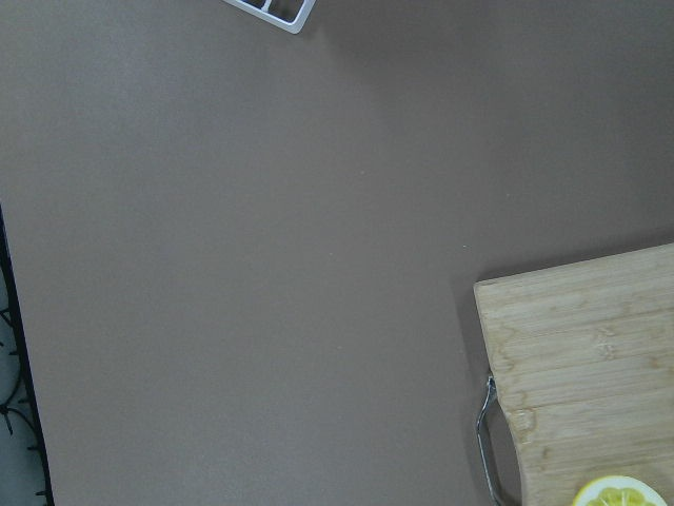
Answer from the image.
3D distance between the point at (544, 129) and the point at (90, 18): 13.7 inches
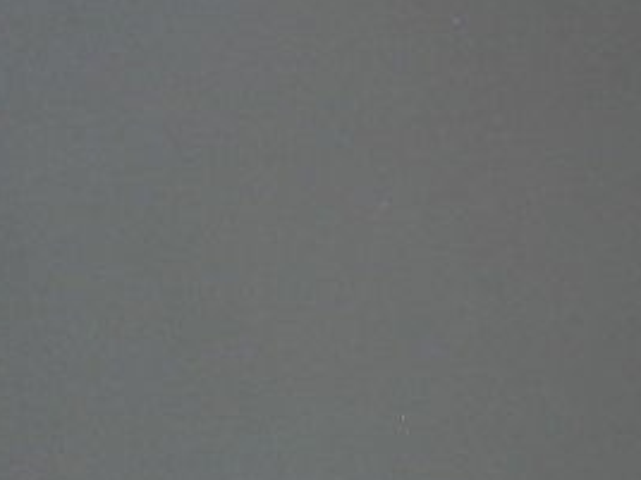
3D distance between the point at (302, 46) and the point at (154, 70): 2.0 inches
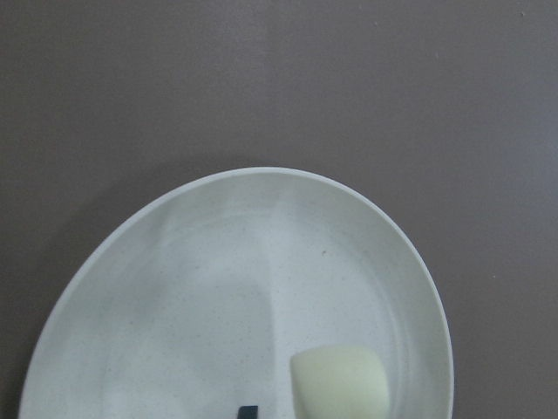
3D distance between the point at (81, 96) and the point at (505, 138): 11.1 inches
